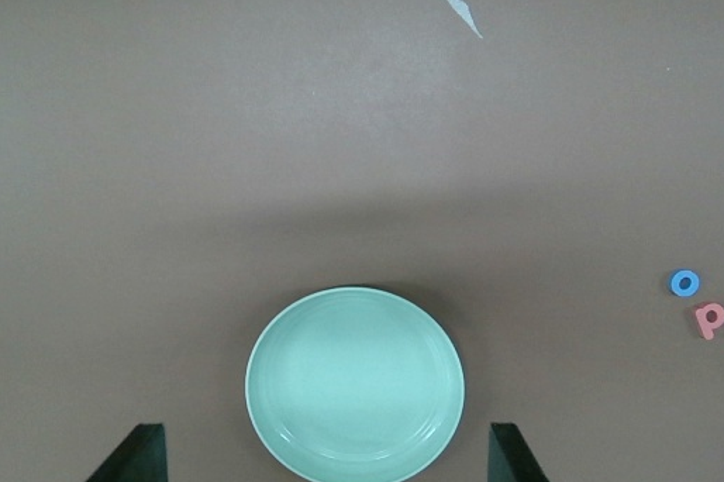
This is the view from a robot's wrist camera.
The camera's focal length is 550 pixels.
How wide must the gripper open to fit around the green plate @ (354, 374)? (in cm) Reply in plain English. From the image, the width of the green plate @ (354, 374) is estimated at 19.6 cm.
What's the camera depth reading for the green plate @ (354, 374)? (in cm) Reply in plain English. From where the picture was taken, the green plate @ (354, 374) is about 50.8 cm away.
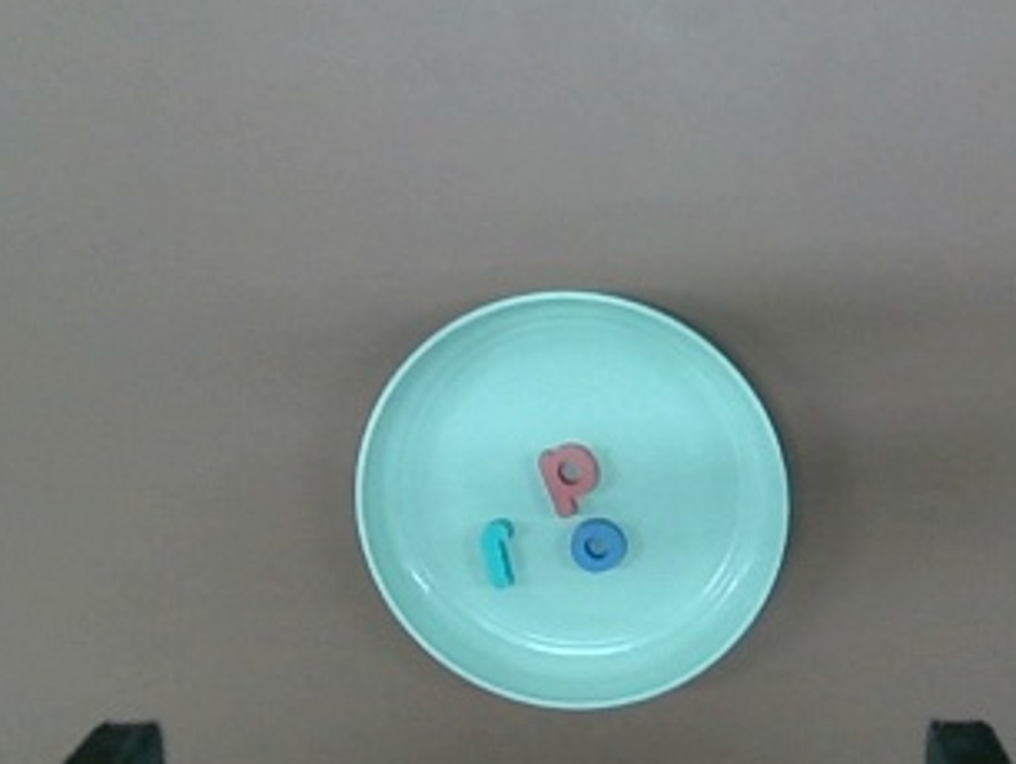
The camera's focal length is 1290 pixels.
What's the camera depth reading for the green plate @ (536, 373)? (in cm) Reply in plain English. From where the picture was taken, the green plate @ (536, 373) is about 59.6 cm away.
